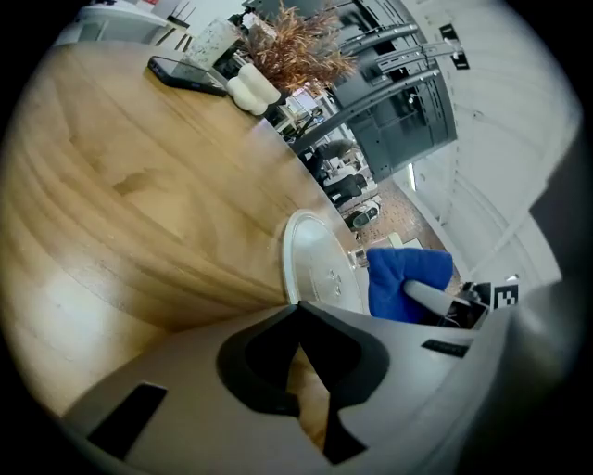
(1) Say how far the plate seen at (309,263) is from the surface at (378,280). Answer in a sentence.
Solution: That's roughly 10.7 centimetres.
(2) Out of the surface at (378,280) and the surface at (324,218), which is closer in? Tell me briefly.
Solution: Should be the surface at (378,280).
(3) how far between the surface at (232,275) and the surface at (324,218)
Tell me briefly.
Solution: Around 28.6 centimetres.
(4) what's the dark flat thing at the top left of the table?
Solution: It looks like a smartphone lying on the table.
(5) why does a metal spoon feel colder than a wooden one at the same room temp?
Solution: Metal conducts heat away from your hand faster than wood does.
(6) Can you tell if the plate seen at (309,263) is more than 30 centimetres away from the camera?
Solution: no
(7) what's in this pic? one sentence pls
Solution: A fisheye view from a gripper over a wooden table with a white plate, a phone and some dried foliage, plus a second gripper holding a blue cloth.
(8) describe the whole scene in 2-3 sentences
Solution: A gripper's wide-angle camera looks across a light wooden table in a cluttered indoor space. A white plate sits near the jaws, a dark phone and a bunch of brownish dried foliage are toward the far side, and a blue cloth is at the right. Behind the table there are large grey panels and a white wall.
